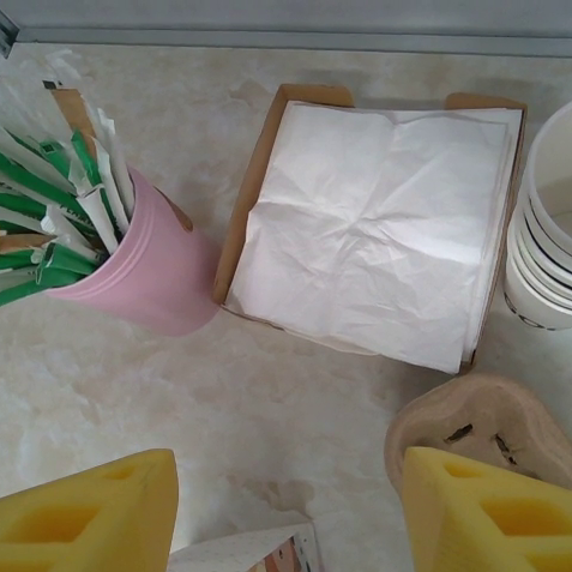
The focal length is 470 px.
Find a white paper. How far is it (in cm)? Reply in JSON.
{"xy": [367, 227], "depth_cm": 37.4}
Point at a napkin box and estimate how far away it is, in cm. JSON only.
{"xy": [336, 96], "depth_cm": 41.5}
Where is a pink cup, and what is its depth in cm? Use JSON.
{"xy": [155, 282], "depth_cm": 34.6}
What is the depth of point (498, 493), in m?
0.071
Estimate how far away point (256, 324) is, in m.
0.428
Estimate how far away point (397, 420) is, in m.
0.306
